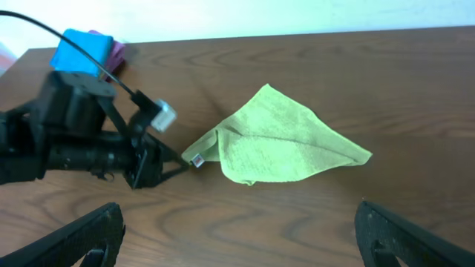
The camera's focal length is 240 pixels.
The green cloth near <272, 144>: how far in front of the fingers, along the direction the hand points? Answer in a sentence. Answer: The forward offset of the green cloth near <272, 144> from the gripper's fingertips along the tool axis is 35.8 centimetres.
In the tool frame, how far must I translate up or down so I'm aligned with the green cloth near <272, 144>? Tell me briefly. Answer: It's 15.2 centimetres down in the gripper's frame.
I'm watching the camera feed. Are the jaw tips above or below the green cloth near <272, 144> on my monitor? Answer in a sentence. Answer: The jaw tips appear below the green cloth near <272, 144> in the frame.
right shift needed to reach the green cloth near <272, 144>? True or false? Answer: true
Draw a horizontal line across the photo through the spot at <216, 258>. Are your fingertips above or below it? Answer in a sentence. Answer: In the photo, the fingertips are above the spot at <216, 258>.
